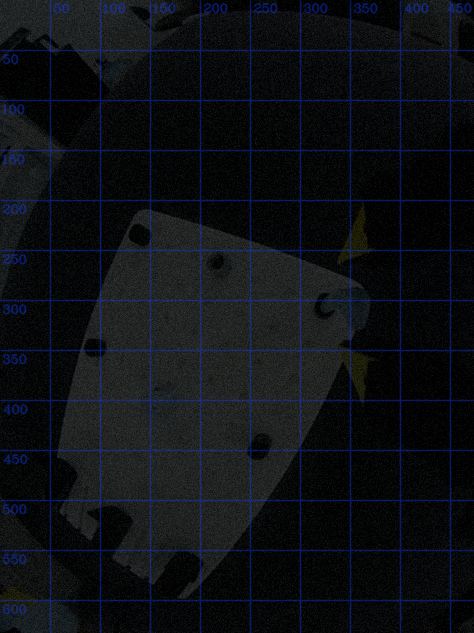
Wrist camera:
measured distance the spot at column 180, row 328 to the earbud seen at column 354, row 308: 0.097 m
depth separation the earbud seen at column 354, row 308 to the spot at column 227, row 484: 0.038 m
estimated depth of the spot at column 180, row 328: 0.155 m
